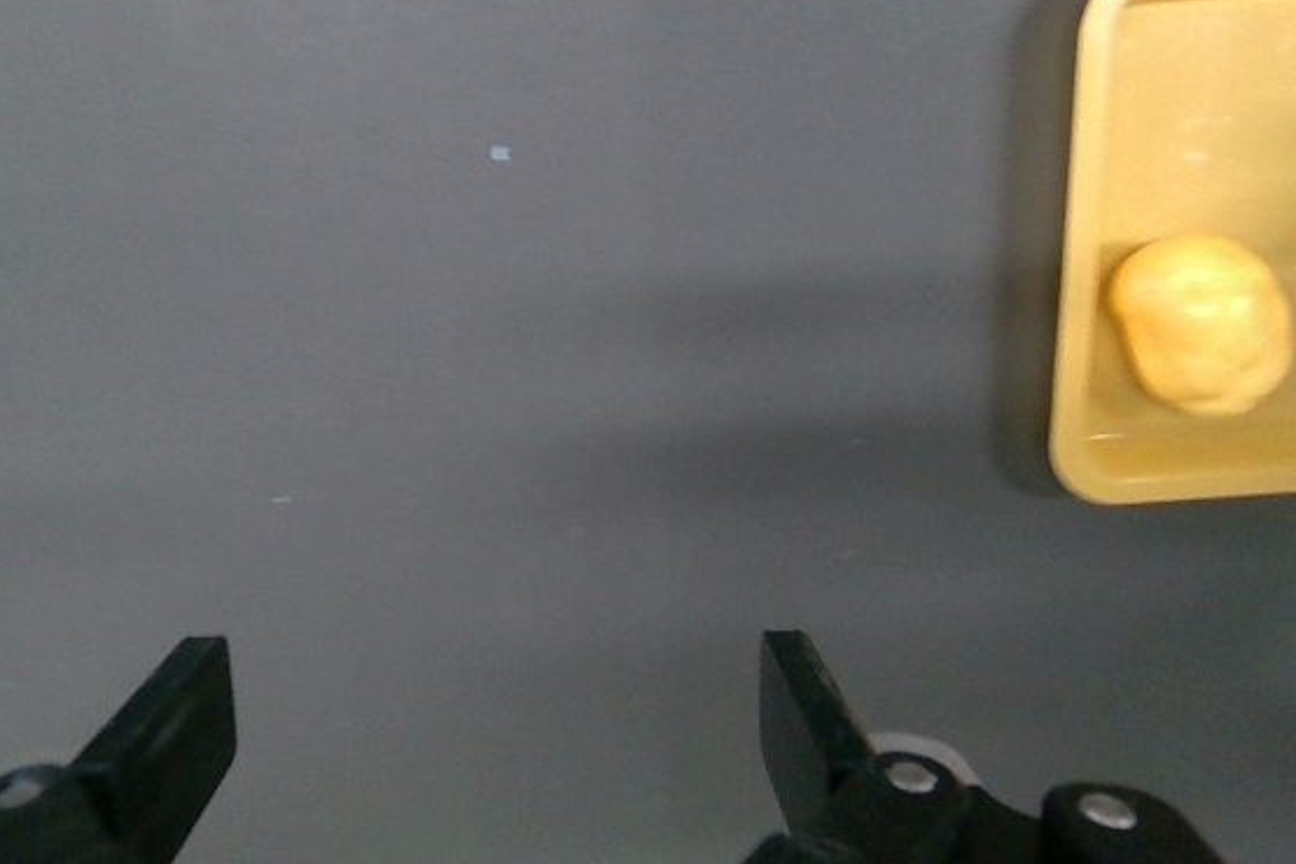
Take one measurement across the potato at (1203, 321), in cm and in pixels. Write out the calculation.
True size ≈ 8.9 cm
Edge pixels: (1168, 237), (1241, 411)
Size in pixels = sqrt((1241 - 1168)^2 + (411 - 237)^2) = 189 px
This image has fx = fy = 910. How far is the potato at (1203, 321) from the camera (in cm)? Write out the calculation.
Depth = focal length * true size / size in pixels = 910 * 8.9 / 189 = 42.9 cm
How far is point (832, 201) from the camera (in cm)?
44.0
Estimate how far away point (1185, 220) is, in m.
0.438
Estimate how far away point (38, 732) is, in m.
0.527
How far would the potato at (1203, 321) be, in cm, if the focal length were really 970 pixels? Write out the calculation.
Depth = focal length * true size / size in pixels = 970 * 8.9 / 189 = 45.7 cm
